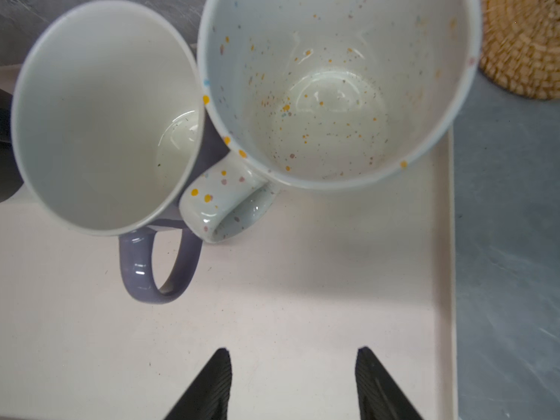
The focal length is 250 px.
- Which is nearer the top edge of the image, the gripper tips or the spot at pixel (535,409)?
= the gripper tips
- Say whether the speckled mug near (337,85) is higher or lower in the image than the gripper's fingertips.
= higher
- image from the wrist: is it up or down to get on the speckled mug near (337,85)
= up
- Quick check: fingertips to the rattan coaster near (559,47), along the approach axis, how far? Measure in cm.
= 11.6
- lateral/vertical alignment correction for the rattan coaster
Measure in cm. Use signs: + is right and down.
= (16.4, -10.4)
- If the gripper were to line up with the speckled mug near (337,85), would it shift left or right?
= right
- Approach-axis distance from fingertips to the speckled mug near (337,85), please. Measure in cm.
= 13.0
